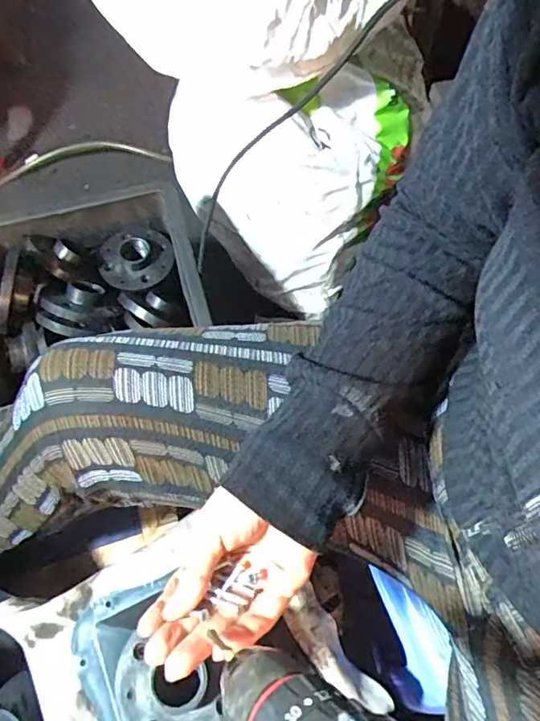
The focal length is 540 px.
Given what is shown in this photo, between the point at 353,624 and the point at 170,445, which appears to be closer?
the point at 170,445

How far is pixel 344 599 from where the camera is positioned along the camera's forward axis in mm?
707

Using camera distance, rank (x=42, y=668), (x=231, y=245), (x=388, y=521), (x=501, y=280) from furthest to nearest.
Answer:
(x=231, y=245)
(x=42, y=668)
(x=388, y=521)
(x=501, y=280)

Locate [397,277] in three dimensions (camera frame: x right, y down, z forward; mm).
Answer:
(84, -55, 356)

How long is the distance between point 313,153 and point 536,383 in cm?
58.8

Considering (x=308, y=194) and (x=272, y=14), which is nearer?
(x=272, y=14)

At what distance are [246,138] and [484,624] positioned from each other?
63.1 centimetres

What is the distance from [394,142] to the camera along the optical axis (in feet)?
2.565

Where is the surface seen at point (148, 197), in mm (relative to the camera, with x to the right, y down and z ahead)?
(-154, -206, 685)

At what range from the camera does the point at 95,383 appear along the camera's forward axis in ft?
1.350

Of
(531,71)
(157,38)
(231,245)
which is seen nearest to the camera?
(531,71)

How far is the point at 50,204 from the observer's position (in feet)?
3.592

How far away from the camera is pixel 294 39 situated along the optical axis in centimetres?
58.9

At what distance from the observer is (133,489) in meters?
0.447

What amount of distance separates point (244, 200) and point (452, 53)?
37.8 centimetres

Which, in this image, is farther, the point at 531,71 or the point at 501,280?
the point at 501,280

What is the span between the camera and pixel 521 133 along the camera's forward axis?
0.705ft

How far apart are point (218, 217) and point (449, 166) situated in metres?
0.504

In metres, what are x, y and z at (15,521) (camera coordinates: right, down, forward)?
(-0.250, 0.158, 0.531)

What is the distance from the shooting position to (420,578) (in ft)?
1.370

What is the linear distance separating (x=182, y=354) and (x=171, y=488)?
0.111 metres

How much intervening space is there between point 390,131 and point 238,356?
1.685ft

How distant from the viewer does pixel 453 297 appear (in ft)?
1.180
